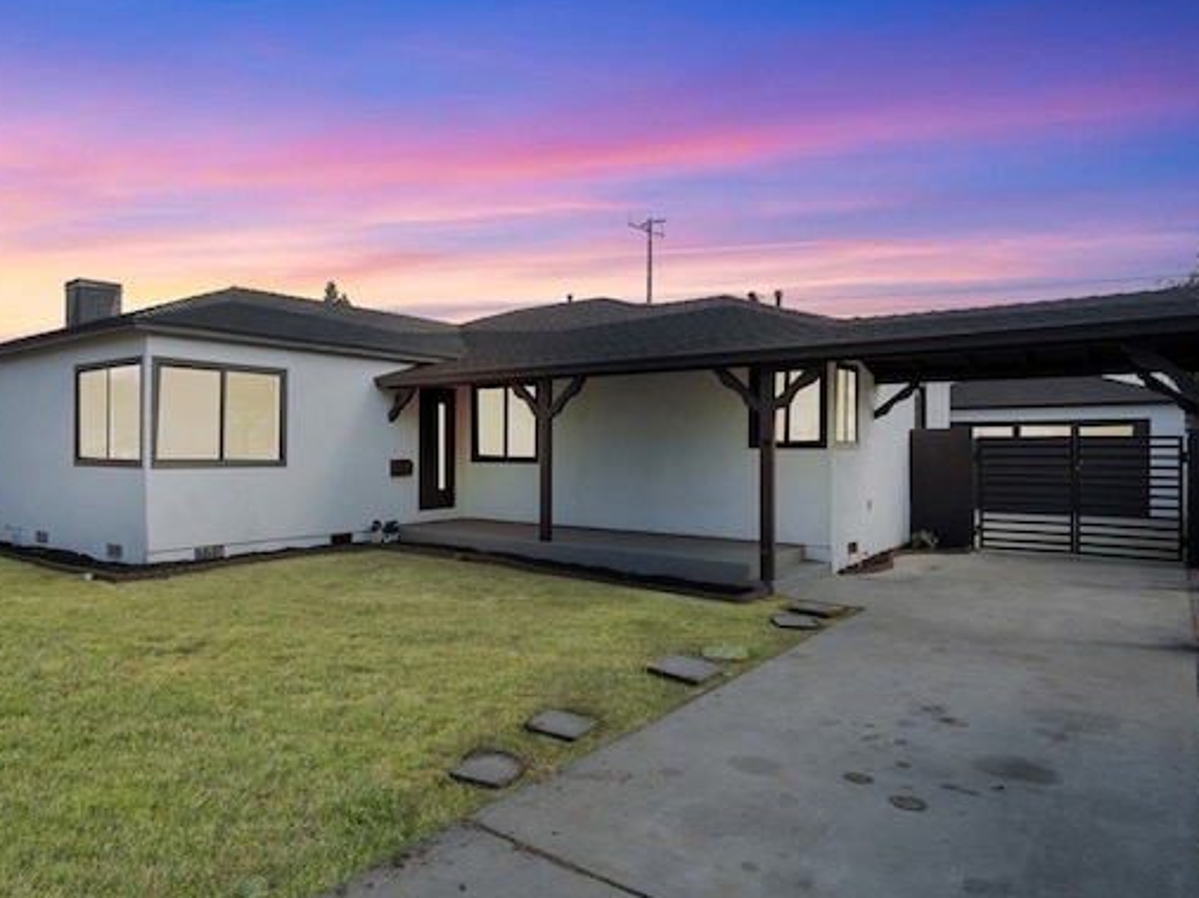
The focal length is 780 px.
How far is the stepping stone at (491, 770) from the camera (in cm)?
363.1
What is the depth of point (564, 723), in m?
4.223
